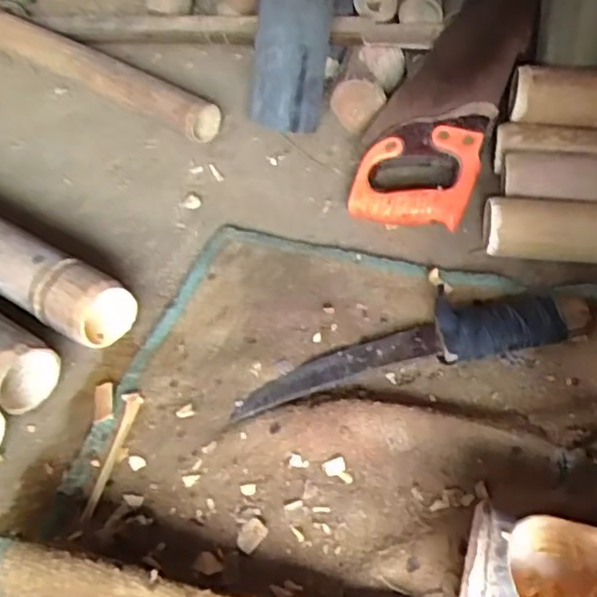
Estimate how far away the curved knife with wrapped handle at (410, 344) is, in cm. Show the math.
Edges: (242, 401), (592, 314)
Physical span ≈ 29.6 cm
Apparent span = √((592 - 242)² + (401 - 314)²) = 361 px
Focal length ≈ 690 px
Distance = focal length × physical span / apparent span = 690 × 29.6 / 361 = 56.6 cm
